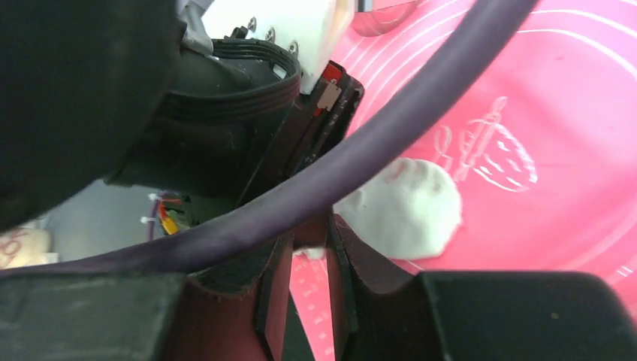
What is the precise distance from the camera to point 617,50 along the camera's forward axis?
153mm

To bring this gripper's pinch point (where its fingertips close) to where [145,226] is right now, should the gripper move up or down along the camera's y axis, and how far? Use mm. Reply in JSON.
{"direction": "down", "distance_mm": 37}

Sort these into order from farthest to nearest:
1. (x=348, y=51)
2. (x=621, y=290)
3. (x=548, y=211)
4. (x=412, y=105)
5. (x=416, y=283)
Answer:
(x=348, y=51), (x=548, y=211), (x=621, y=290), (x=412, y=105), (x=416, y=283)

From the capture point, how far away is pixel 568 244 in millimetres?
144

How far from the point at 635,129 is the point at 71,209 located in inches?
28.07

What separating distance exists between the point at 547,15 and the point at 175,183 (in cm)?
20.8

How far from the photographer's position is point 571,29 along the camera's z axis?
167 millimetres

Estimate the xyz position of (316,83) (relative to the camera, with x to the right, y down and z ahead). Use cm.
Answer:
(0.0, -3.3, 11.3)

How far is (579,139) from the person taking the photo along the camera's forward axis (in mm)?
152

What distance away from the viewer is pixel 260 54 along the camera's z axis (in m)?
0.125

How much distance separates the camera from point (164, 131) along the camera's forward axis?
10.5 centimetres

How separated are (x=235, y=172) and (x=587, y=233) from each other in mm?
153

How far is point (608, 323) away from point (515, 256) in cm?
14.4

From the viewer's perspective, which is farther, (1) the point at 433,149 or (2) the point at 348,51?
(2) the point at 348,51

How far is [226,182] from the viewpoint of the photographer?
12.5 cm

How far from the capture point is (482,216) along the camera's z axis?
0.554 feet

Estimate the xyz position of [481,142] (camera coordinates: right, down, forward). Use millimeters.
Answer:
(91, -21, 179)

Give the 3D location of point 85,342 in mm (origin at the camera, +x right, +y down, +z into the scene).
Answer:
(-21, 15, 29)

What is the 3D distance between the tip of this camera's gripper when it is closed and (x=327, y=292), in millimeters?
85

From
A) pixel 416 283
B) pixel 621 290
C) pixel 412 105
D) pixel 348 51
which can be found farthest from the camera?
pixel 348 51

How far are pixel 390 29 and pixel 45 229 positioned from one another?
0.722 metres

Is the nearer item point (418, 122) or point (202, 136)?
point (418, 122)

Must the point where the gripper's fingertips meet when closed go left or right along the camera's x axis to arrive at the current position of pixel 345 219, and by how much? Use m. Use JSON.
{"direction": "right", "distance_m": 0.022}

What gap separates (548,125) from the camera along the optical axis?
161 mm

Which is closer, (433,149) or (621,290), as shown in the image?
(621,290)

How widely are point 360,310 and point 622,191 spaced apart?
0.150 metres

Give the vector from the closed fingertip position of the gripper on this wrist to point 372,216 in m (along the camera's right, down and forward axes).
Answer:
(0.038, 0.005, 0.052)
